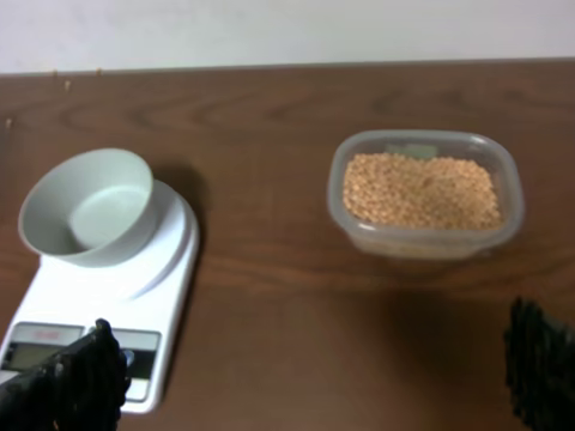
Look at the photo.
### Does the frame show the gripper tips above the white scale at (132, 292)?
nope

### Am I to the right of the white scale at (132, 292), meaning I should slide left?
yep

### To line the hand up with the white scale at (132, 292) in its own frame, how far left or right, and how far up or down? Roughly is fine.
left: 16 centimeters; down: 14 centimeters

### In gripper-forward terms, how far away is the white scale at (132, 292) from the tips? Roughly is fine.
21 centimeters

